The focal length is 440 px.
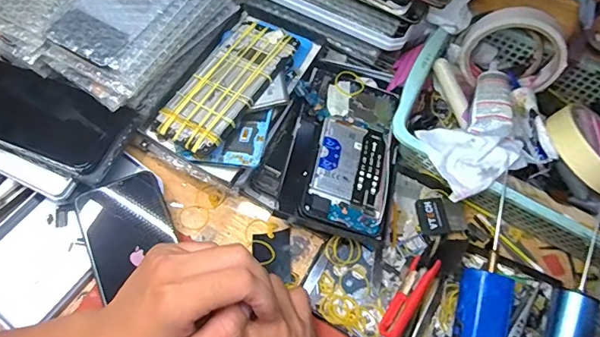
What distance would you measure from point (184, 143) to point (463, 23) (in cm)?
30.9

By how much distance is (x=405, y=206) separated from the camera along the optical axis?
1.492 feet

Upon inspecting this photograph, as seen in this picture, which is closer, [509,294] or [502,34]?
[509,294]

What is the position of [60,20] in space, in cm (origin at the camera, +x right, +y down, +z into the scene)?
(-20.8, -12.8, 35.2)

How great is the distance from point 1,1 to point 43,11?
0.037 metres

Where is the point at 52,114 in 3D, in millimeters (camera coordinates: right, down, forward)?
(-263, -58, 437)

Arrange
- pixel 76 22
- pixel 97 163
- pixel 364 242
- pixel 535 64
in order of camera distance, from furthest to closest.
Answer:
pixel 535 64
pixel 364 242
pixel 97 163
pixel 76 22

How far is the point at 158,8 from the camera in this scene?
14.58 inches

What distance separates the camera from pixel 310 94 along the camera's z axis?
0.428 metres

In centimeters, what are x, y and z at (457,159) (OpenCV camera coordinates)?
(13.5, -1.0, 39.9)

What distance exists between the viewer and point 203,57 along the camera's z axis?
43.8cm

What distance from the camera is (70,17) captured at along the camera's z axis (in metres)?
0.353

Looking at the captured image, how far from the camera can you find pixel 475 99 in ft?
1.497

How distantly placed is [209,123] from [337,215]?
0.141 metres

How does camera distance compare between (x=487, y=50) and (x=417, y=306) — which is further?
(x=487, y=50)

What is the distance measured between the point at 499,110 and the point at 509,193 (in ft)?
0.291

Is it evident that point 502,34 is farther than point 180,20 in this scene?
Yes

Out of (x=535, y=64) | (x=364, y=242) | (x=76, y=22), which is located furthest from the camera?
(x=535, y=64)

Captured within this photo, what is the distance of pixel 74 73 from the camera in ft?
1.199

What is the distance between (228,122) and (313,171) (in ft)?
0.295

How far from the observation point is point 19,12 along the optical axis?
1.146 feet

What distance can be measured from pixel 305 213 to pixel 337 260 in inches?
2.45

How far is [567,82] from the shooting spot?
0.493 meters
